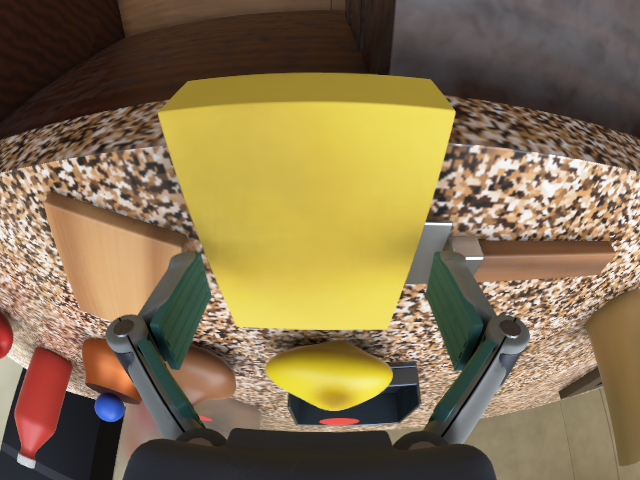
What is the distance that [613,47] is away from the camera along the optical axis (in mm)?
183

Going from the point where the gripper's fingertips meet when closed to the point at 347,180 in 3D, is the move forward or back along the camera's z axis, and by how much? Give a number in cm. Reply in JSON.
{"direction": "back", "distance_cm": 1.9}

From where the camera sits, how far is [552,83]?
0.746 ft

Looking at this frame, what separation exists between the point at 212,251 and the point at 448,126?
114mm

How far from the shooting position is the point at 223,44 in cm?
50.8

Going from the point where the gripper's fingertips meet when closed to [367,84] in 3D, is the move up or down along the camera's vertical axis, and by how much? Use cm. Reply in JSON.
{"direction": "up", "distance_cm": 7.0}

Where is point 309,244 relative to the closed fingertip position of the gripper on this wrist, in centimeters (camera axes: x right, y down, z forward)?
(-0.3, -1.3, 0.7)

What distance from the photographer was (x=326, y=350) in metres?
0.264

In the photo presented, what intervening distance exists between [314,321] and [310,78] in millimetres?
140

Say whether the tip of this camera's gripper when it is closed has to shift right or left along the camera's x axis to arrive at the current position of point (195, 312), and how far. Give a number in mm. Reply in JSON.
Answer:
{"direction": "left", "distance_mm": 49}

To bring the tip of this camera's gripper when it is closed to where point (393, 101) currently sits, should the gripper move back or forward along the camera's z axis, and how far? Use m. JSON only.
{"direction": "back", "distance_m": 0.040}

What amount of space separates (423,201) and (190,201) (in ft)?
0.307

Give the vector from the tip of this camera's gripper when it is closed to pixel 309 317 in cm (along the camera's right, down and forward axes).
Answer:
(-0.5, 3.2, 5.7)

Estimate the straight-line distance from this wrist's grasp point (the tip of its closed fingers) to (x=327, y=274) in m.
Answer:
0.024

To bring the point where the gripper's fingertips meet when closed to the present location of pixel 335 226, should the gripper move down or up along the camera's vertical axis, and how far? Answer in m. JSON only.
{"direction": "up", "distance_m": 0.020}

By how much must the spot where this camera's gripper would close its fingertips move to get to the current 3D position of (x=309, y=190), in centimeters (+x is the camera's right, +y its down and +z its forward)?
(-0.3, -3.3, -1.5)

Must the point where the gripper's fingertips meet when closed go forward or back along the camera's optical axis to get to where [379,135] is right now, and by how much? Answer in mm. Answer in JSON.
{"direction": "back", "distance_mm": 33}

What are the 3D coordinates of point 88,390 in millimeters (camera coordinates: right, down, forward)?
(-600, 390, 628)

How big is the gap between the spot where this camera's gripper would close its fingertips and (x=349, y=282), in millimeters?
34

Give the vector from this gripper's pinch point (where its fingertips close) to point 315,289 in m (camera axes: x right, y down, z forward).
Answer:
(-0.001, 0.011, 0.034)
